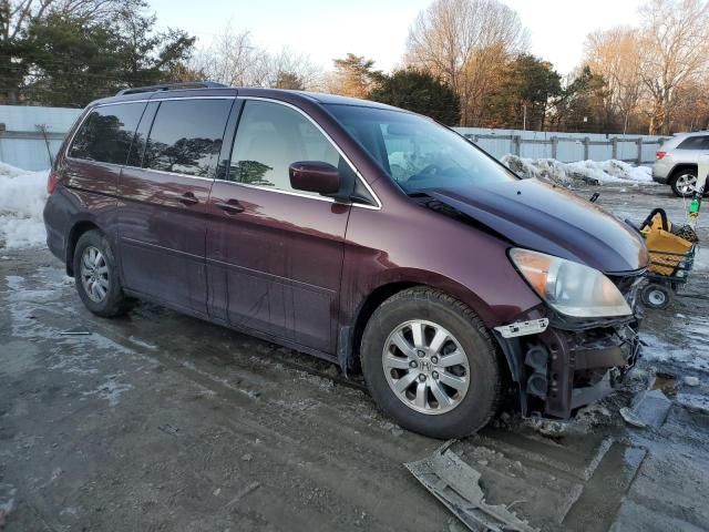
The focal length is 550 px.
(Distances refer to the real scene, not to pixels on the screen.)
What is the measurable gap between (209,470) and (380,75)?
34.9 meters

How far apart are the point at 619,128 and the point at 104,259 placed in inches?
1972

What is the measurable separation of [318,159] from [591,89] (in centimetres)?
5049

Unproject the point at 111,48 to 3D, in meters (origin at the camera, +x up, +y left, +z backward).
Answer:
(9.28, 10.37, -23.25)

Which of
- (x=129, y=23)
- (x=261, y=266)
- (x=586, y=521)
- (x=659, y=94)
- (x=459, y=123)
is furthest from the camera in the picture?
(x=659, y=94)

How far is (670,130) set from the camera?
4919 centimetres

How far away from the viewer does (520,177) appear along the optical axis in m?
4.06

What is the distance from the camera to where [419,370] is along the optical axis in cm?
293

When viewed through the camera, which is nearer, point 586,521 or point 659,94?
point 586,521

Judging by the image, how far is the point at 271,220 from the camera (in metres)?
3.39

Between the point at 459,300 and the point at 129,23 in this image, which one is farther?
the point at 129,23

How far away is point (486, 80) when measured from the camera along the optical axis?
40938mm

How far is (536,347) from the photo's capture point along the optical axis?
2.64 metres

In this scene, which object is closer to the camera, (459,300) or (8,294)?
(459,300)

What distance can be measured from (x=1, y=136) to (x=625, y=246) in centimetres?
1462

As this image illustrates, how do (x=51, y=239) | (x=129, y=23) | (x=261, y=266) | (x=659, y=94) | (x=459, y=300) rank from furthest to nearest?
(x=659, y=94) → (x=129, y=23) → (x=51, y=239) → (x=261, y=266) → (x=459, y=300)

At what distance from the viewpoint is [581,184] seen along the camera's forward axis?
20688mm

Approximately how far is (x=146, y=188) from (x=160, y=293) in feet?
2.65

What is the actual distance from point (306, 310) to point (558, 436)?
5.29 feet

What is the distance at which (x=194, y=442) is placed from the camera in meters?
2.94

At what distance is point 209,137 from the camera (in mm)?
3871

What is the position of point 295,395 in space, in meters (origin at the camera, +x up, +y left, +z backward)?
(-0.83, 0.38, -3.49)

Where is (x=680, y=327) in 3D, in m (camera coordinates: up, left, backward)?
(-0.54, -2.87, -4.79)
